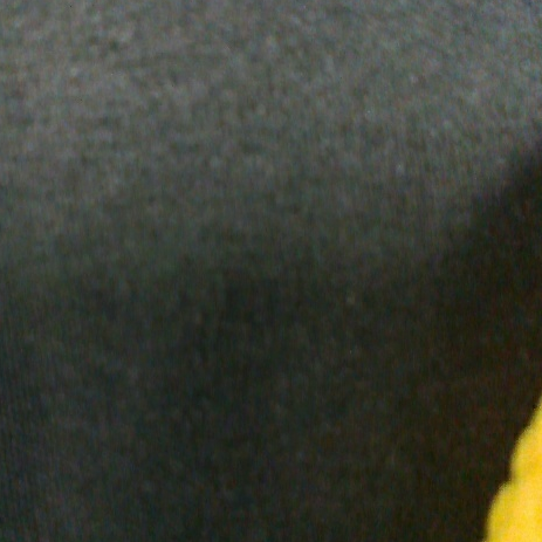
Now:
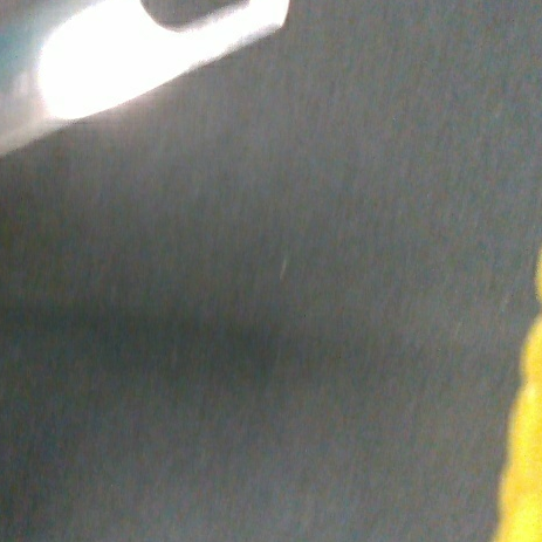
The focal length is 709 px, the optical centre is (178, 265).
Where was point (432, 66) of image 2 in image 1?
out of view
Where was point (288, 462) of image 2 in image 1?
out of view
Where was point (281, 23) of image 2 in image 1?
out of view
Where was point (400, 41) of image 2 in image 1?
out of view
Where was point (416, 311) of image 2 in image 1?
out of view
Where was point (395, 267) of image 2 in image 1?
out of view
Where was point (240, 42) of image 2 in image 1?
out of view
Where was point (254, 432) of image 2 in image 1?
out of view
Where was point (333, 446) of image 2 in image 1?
out of view
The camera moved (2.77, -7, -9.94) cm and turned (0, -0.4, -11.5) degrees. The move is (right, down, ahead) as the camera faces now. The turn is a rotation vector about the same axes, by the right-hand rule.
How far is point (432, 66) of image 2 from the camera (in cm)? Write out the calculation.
Match in image 1: out of view, so can't triangulate
Estimated depth: about 15.8 cm
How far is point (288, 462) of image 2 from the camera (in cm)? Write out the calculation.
Match in image 1: out of view, so can't triangulate
Estimated depth: about 15.9 cm
